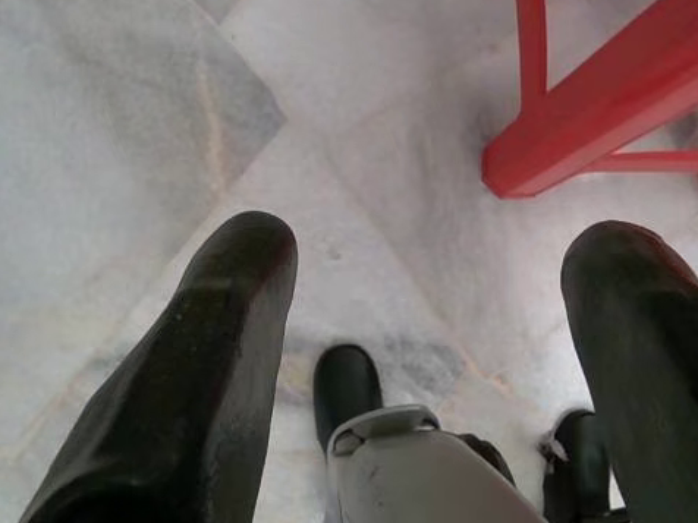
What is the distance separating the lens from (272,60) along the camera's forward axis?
678mm

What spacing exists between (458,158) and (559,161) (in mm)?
153

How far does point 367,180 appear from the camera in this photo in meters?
0.68

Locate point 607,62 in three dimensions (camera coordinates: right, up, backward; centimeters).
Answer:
(20.5, 15.8, -45.5)

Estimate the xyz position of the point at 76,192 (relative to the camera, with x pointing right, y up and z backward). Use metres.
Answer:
(-0.287, 0.073, -0.651)

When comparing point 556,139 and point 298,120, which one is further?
point 298,120

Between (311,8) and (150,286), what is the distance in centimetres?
36.3

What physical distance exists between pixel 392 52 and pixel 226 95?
198 millimetres

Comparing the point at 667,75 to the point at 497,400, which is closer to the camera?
the point at 667,75

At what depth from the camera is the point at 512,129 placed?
0.62 meters

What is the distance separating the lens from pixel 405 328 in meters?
0.67

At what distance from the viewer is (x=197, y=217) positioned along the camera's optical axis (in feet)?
2.16

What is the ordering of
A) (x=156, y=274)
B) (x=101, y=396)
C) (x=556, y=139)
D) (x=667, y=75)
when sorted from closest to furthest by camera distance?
(x=101, y=396) → (x=667, y=75) → (x=556, y=139) → (x=156, y=274)

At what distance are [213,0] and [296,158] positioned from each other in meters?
0.21

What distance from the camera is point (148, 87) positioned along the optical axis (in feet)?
2.18

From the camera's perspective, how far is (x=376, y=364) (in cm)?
65.9

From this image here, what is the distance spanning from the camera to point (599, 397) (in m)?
0.09

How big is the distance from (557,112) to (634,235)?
0.48 metres

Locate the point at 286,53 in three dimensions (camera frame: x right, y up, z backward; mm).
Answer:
(-71, 237, -680)

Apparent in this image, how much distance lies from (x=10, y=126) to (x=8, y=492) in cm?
37.2

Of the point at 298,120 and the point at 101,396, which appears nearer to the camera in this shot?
the point at 101,396

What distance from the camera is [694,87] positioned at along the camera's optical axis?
388mm

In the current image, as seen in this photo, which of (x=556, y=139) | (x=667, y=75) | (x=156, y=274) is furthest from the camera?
(x=156, y=274)
